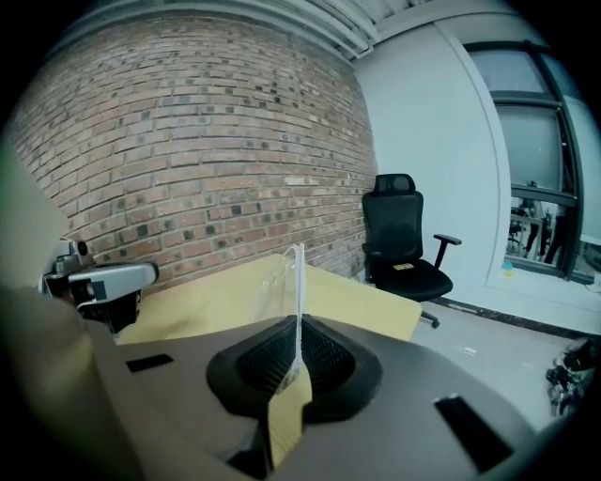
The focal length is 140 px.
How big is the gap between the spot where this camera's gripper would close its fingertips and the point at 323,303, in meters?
0.203

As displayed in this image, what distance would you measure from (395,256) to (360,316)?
105.5 centimetres

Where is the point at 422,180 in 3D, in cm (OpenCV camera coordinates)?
(101.9, -54.5, 92.0)

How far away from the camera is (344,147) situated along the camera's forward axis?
2.912 ft

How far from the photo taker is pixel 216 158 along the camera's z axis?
47.0 centimetres

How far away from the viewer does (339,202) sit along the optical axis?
3.036 feet

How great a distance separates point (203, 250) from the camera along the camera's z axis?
50.0 centimetres

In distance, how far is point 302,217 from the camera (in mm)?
763

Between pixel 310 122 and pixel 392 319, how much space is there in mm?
1001

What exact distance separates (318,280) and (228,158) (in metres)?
0.589

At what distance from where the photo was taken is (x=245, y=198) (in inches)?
22.53

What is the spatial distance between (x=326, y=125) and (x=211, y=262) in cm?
104.3

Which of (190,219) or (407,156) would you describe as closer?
(190,219)

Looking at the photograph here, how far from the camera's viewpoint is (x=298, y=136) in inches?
26.27

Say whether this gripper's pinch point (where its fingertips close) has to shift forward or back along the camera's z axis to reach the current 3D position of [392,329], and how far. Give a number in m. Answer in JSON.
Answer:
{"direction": "forward", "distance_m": 0.079}

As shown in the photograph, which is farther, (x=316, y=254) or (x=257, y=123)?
(x=316, y=254)

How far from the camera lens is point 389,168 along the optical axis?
112.1 cm

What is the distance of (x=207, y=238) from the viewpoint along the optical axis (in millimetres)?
504

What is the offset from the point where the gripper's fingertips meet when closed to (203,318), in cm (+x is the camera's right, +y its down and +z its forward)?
(-23.7, 12.8, 18.4)

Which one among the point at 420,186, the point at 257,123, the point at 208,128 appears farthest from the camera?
the point at 420,186

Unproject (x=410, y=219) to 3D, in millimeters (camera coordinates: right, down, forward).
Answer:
(887, -211, 972)

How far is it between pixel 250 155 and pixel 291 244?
47.6cm

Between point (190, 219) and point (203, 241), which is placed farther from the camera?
point (203, 241)

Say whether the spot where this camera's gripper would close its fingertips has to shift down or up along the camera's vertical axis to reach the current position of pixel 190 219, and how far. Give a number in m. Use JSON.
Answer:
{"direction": "up", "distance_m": 0.152}

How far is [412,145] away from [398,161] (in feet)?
0.629

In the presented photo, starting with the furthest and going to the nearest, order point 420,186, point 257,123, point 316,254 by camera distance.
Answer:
1. point 420,186
2. point 316,254
3. point 257,123

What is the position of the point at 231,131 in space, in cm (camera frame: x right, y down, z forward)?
(-29.9, -48.8, 47.7)
